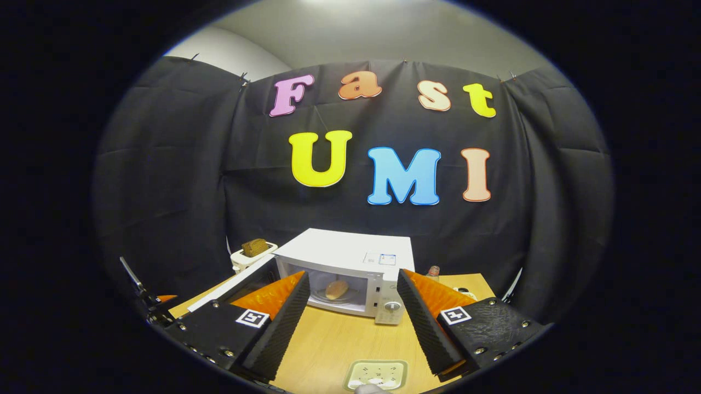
- How far does the point at 320,326 sit from the point at 281,76 in centimetres? Round it. Return JSON.
- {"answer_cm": 147}
- How far does the point at 329,331 sit from the point at 321,219 in centimetres? Round it. Return JSON.
- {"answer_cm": 60}
- How far does the point at 300,297 sit from the point at 325,307 in centimetres? Round it. Return JSON.
- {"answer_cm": 47}
- How far away from the viewer does the point at 320,326 sit in centimetres? Round it. Return JSON.
- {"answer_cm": 40}
- Find the distance between the point at 281,76 and the camera. Measure in centimetres. Round it. Return JSON.
- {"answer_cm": 80}
- Give me the range from the camera to the point at 329,331. Measure in centimetres. Round it. Return JSON.
- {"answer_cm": 38}
- distance from camera to the point at 325,307 in centimetres? Round it. Return JSON.
- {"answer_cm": 47}
- Is the point at 300,297 further away from the camera than the point at 321,219? Return JSON.
- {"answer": false}
